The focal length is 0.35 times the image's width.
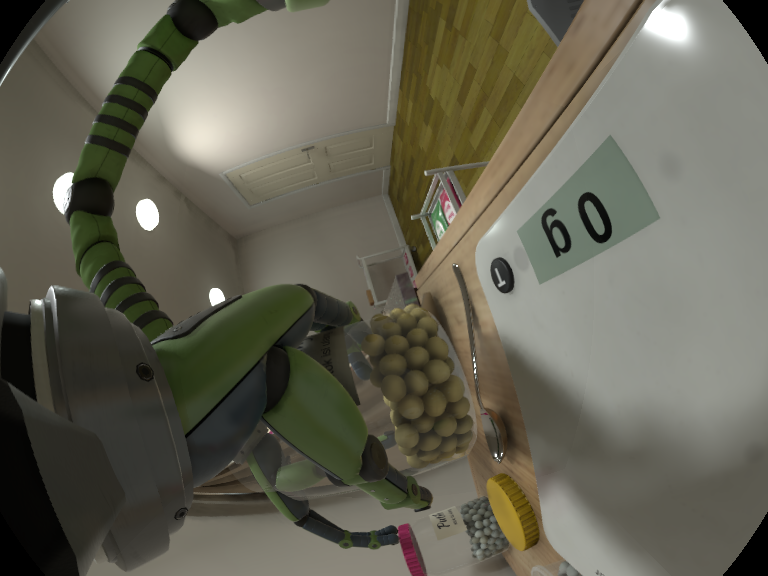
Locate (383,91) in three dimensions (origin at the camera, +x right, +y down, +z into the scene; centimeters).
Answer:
(-0.5, -189.8, 210.6)

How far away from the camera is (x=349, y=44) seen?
1.490 m

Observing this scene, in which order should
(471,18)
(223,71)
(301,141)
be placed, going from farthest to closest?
1. (301,141)
2. (223,71)
3. (471,18)

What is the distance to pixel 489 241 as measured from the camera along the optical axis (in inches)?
4.95

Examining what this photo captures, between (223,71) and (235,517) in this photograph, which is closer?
(235,517)

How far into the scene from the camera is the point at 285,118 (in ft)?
6.809

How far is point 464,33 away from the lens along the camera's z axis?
36.54 inches

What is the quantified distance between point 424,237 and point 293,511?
9.674 feet

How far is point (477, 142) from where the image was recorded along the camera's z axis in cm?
133.7

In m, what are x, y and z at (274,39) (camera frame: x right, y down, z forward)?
(-0.799, -1.814, 1.235)

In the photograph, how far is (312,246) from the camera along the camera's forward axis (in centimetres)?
392.7

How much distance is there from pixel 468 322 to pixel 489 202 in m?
0.106

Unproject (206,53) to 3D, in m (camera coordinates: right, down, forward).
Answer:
(-1.280, -1.691, 1.085)

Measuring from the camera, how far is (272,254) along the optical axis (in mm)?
3878

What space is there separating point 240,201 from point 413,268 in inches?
96.24

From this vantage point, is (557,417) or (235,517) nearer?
(557,417)

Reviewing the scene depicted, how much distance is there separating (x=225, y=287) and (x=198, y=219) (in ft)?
3.194

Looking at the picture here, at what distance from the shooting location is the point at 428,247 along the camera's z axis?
9.667ft

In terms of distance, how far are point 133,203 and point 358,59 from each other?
7.500 feet

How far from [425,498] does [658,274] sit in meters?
0.151

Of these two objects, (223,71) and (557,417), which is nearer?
(557,417)

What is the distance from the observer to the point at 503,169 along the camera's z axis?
122 millimetres

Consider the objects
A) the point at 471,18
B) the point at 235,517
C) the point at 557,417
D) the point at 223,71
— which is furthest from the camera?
the point at 223,71
